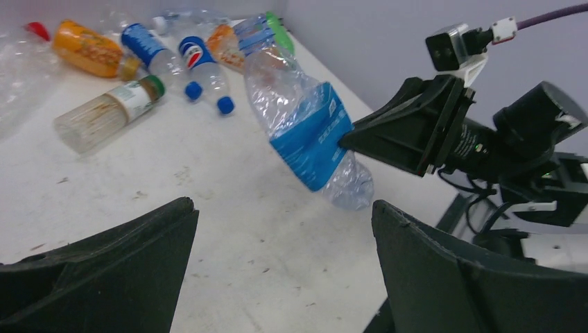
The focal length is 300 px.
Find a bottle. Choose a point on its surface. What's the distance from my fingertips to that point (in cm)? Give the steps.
Where the fingertips would meet: pixel (281, 204), depth ≈ 14.9 cm
Bottle: pixel (96, 119), depth ≈ 41.3 cm
Ahead = object depth - fingertip depth = 41.3 - 14.9 = 26.4 cm
Right of the fingertips ≈ -26.7 cm
Down from the fingertips ≈ -8.7 cm
Distance = √(ahead² + right² + down²) = √(26.4² + (-26.7)² + (-8.7)²) = 38.5 cm
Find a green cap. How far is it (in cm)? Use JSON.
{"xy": [274, 17], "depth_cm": 74.6}
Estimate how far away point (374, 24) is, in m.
0.744
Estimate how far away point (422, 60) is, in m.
0.706
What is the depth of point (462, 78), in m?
0.288
